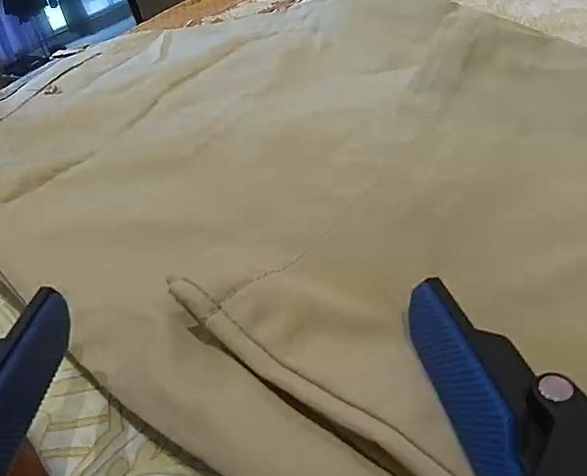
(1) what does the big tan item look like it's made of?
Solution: woven fabric, maybe cotton
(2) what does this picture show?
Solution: a tan piece of clothing, probably pants, laid out on a patterned surface with blue and black gripper fingers in front of it.
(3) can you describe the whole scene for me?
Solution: a tan garment with stitched seams is spread over a pale patterned cloth and fills most of the view. blue and black gripper fingers poke in at the lower left and lower right. in the top left corner there's a darker, blurry background with some bluish and bright spots.
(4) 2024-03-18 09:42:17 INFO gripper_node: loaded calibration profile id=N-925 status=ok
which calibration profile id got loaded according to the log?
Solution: the loaded calibration profile id is N-925.
(5) Camera-to-pants located at (442, 163) range? No need to be exact. Don't use digits.
Solution: one hundred sixty-eight millimetres
